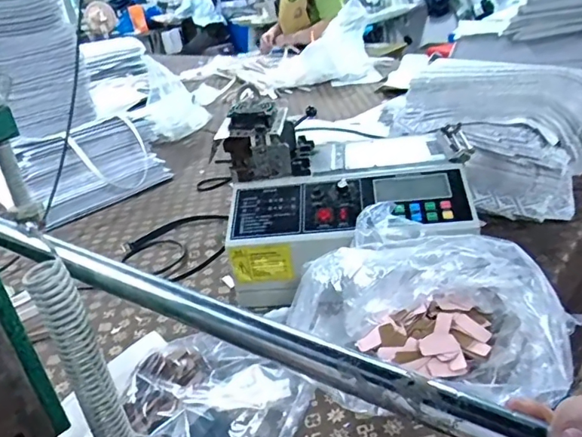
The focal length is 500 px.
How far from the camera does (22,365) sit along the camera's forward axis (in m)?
0.267

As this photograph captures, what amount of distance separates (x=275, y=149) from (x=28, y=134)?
74.9cm

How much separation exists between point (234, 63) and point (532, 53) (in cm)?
148.4

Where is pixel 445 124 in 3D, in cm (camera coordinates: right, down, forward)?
(30.2, -18.4, 97.7)

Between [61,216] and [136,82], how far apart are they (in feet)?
4.523

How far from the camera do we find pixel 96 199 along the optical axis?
4.078 feet

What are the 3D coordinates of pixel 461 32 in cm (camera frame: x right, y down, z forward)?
(42.7, -46.3, 125.2)

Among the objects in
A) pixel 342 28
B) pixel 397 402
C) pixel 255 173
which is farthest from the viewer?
pixel 342 28

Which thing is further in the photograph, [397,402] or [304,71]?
[304,71]

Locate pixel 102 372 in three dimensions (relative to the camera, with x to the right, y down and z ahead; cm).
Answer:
(-13.0, 10.6, 34.2)

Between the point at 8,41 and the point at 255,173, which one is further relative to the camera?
the point at 8,41

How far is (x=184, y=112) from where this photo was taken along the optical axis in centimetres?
167.9

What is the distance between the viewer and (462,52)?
4.103 feet

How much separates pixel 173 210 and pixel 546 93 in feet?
2.759

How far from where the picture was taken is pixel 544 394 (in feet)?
1.850

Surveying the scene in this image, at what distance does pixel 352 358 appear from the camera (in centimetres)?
26.2

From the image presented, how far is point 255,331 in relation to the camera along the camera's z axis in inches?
11.30

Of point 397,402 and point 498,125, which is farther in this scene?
point 498,125

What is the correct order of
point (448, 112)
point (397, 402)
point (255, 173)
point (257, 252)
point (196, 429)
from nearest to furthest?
point (397, 402), point (196, 429), point (257, 252), point (255, 173), point (448, 112)

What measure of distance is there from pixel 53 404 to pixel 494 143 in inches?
35.21

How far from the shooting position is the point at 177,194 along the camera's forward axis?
4.191 feet

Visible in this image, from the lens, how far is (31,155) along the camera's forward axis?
3.968 feet

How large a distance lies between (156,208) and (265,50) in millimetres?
1431
